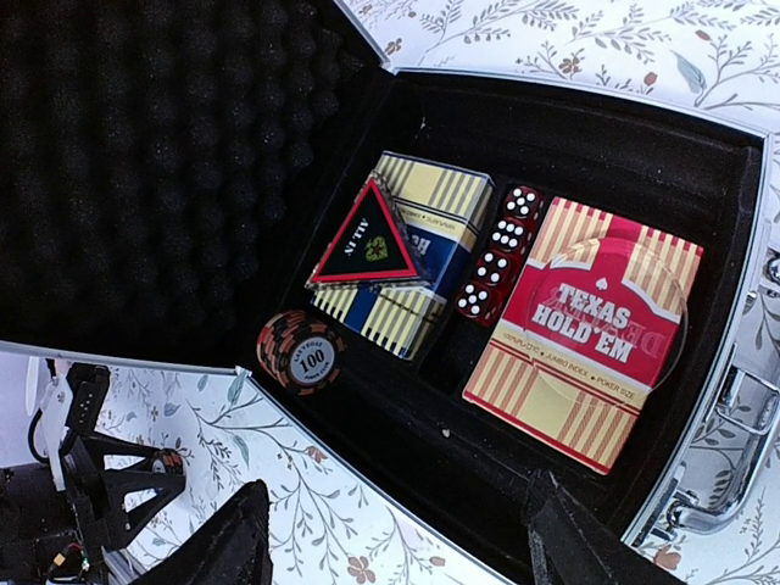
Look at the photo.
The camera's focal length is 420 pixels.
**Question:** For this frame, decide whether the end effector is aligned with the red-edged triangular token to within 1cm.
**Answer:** no

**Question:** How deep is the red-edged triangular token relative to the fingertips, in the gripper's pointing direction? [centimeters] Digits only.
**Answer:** 11.8

